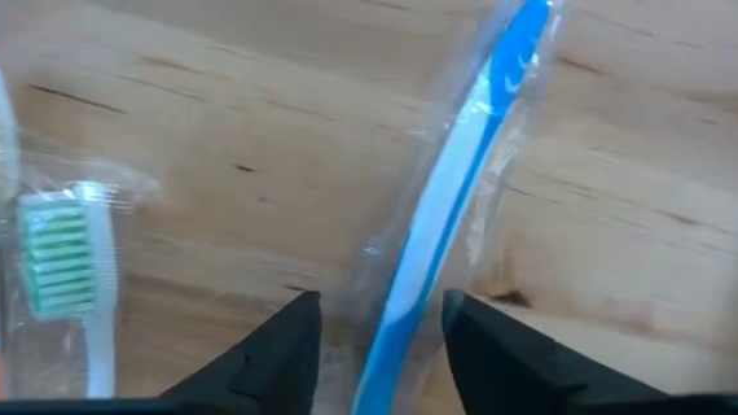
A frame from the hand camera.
To point right at the toothbrush at [492, 92], I need to shift 0.023 m right and 0.052 m up.
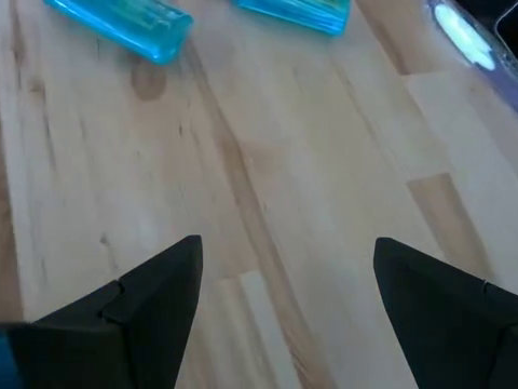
To point right at the blue bottle at [145, 25], I need to shift 0.065 m left and 0.076 m up.
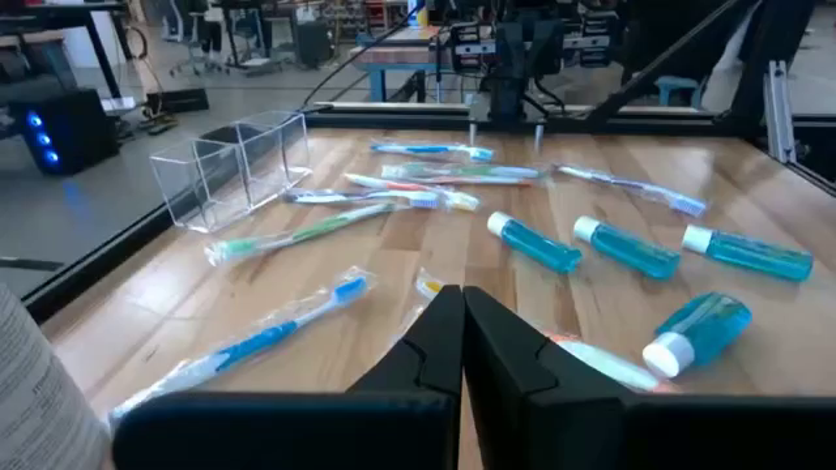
To point right at the white cap at [669, 353], I need to shift 0.142 m right and 0.099 m down.
